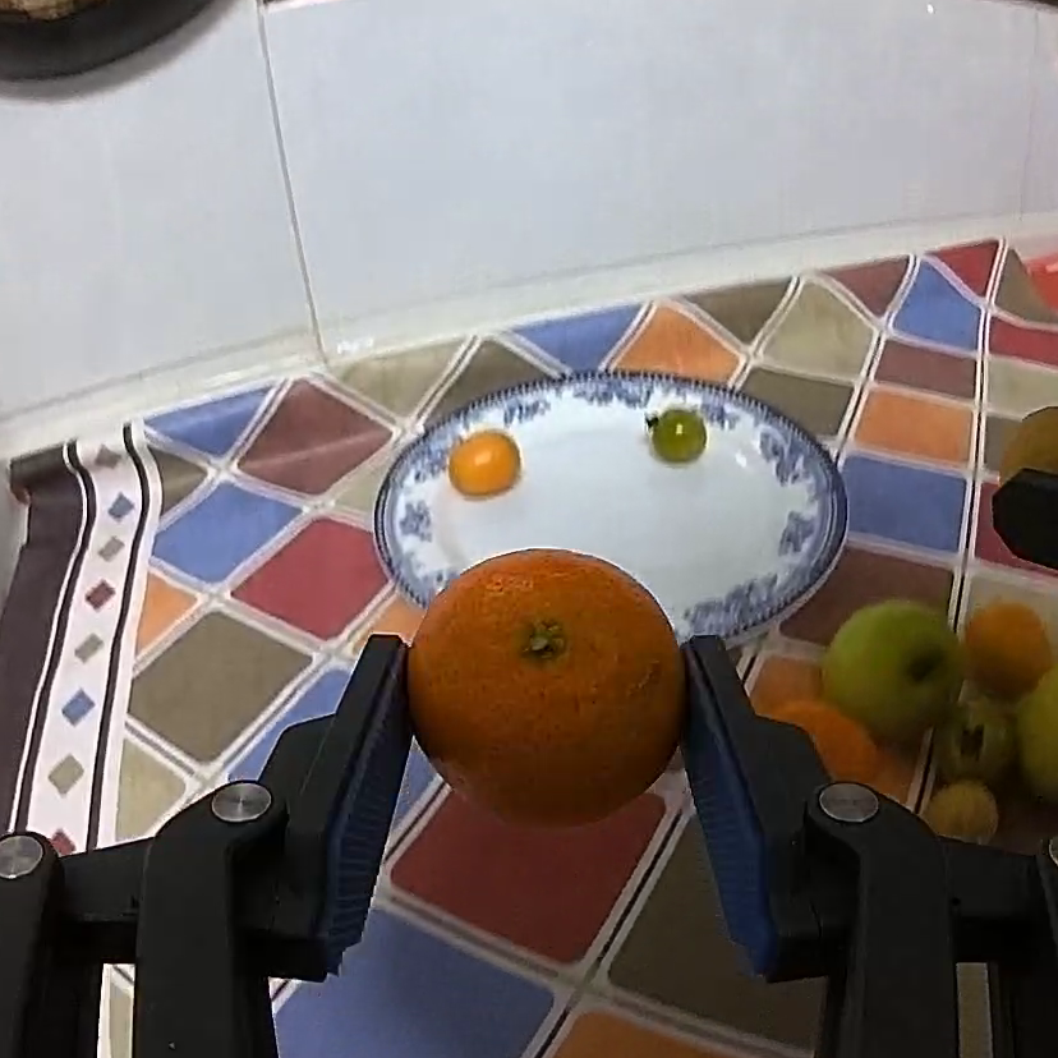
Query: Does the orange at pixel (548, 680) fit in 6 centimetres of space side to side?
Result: Yes.
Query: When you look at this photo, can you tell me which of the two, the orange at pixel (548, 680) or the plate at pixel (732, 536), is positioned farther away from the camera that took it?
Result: The plate.
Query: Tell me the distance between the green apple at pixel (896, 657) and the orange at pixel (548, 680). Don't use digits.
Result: Nineteen centimetres.
